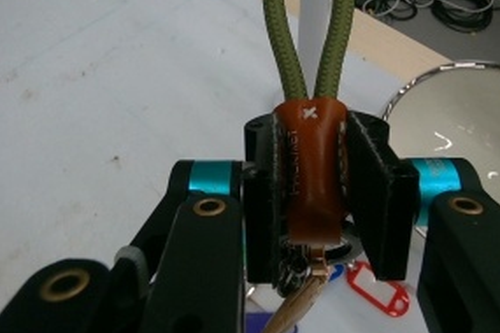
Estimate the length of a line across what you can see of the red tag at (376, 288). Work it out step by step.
Actual size: about 4.8 cm
Edge pixels: (348, 269), (407, 309)
Size in pixels = sqrt((407 - 348)^2 + (309 - 269)^2) = 71 px
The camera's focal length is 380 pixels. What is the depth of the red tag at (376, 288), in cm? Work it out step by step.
Depth = focal length * actual size / size in pixels = 380 * 4.8 / 71 = 25.7 cm
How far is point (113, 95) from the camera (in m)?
0.37
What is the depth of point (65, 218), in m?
0.30
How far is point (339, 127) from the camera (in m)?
0.11
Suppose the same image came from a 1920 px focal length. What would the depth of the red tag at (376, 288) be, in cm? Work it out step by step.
Depth = focal length * actual size / size in pixels = 1920 * 4.8 / 71 = 129.8 cm
